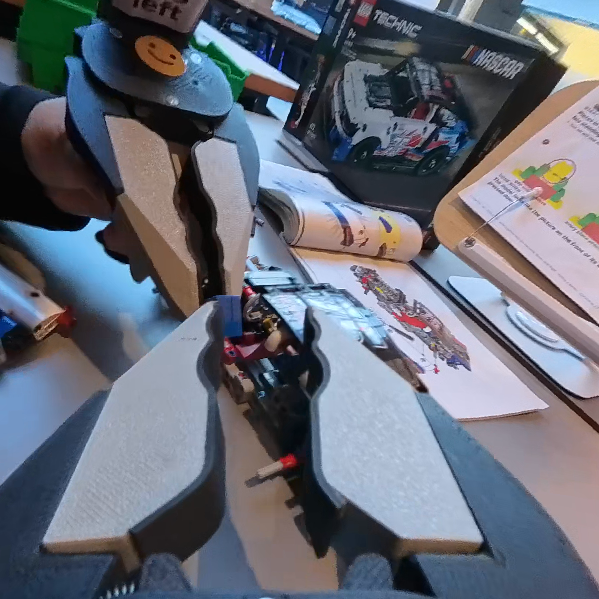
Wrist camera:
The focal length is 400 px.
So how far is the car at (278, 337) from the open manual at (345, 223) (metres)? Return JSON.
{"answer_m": 0.285}
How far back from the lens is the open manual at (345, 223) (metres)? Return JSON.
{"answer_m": 0.483}
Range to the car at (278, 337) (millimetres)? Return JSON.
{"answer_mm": 226}
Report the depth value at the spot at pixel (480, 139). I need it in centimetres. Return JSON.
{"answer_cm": 57.6}
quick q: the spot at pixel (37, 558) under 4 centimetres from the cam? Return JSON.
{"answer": false}
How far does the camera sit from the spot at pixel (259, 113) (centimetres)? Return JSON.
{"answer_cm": 104.3}
